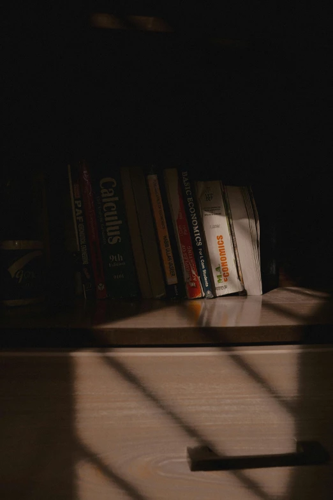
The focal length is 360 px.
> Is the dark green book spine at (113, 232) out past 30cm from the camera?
yes
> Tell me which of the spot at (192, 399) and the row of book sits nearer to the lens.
spot at (192, 399)
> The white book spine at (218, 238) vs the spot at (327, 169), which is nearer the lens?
white book spine at (218, 238)
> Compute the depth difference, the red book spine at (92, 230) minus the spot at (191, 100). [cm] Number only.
-11.5
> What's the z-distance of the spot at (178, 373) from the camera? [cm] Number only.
44.5
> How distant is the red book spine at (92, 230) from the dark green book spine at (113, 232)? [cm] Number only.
3.9
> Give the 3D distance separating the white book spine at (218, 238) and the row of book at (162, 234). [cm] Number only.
10.2
